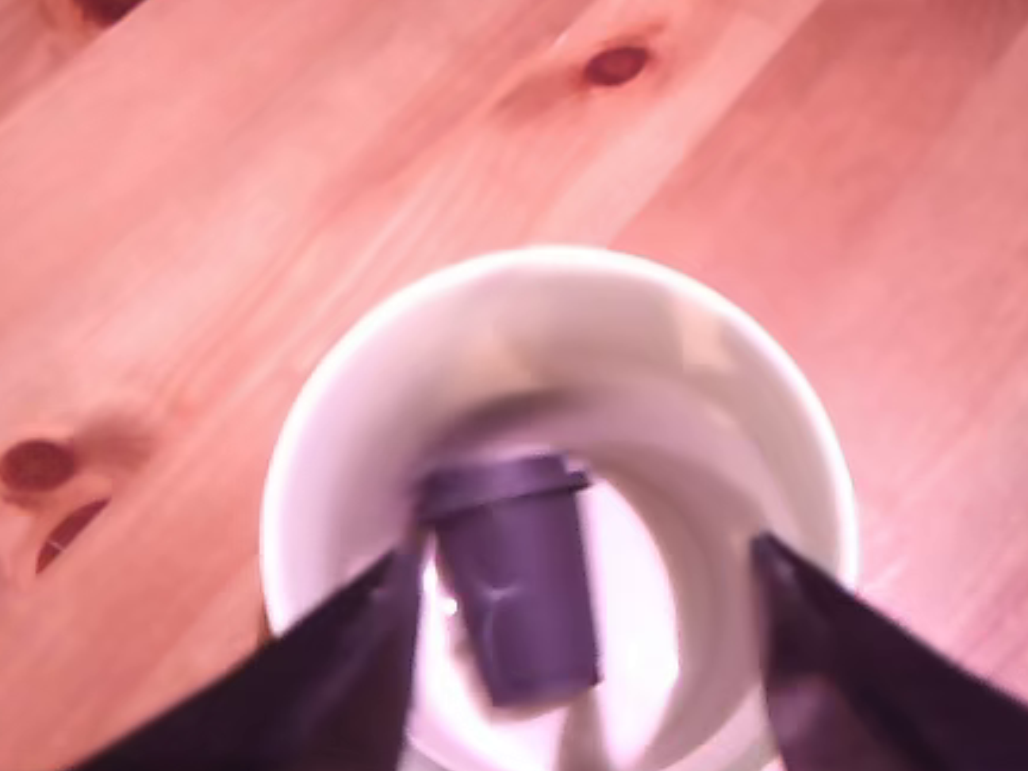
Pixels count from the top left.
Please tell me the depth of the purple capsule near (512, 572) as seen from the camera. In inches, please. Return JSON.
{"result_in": 7.9}
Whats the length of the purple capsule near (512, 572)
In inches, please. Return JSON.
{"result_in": 1.8}
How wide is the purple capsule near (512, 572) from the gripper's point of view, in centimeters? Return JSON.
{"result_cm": 2.8}
